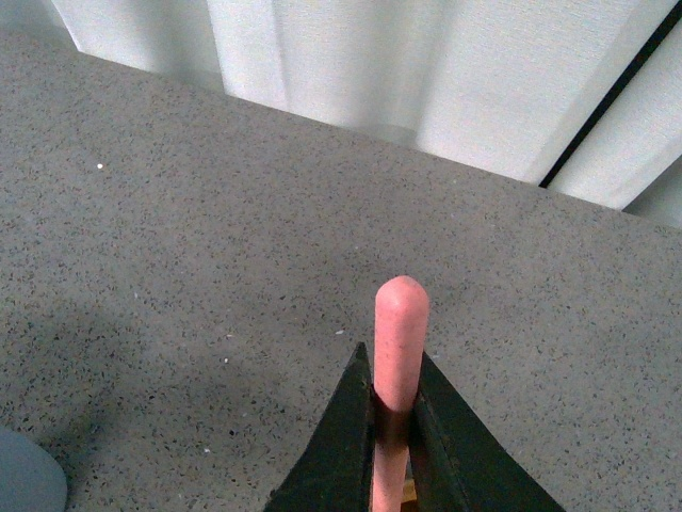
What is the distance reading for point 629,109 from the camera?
28.5 centimetres

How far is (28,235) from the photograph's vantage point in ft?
0.989

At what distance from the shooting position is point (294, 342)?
0.902ft

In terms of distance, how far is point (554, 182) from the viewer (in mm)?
365

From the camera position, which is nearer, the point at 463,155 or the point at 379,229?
the point at 379,229

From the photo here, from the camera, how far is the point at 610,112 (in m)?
0.302

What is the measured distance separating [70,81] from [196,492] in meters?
0.364

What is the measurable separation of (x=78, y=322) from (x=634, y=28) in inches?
14.91

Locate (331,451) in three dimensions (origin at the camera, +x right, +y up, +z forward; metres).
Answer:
(-0.002, -0.030, 0.066)

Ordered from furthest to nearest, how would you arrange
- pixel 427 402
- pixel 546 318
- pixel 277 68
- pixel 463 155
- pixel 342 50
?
pixel 463 155 > pixel 277 68 > pixel 342 50 > pixel 546 318 > pixel 427 402

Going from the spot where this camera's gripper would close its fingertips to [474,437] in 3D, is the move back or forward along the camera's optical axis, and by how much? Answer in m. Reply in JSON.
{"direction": "back", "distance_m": 0.031}

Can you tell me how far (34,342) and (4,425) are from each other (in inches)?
1.91

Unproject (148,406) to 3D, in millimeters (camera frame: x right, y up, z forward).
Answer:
(-115, -86, 250)

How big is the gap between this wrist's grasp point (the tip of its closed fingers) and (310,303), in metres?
0.191

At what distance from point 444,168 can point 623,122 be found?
0.128 metres

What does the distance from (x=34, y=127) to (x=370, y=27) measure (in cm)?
28.7

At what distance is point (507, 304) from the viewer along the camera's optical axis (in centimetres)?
29.8

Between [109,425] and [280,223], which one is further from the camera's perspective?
[280,223]

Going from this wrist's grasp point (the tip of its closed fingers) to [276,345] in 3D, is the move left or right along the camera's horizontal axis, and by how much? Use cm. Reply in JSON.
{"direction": "left", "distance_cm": 5.0}

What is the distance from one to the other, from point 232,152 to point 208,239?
86 mm

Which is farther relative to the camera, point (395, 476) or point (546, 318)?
point (546, 318)

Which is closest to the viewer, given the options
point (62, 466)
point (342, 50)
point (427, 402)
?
point (427, 402)

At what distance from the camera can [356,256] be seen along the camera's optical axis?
309 mm

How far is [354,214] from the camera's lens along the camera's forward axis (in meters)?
0.327

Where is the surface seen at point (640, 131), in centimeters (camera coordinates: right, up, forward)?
(20.5, 8.9, 28.8)

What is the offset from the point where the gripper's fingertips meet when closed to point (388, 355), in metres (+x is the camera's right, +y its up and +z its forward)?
(0.001, 0.005, -0.022)

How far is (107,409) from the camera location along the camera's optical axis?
0.248 m
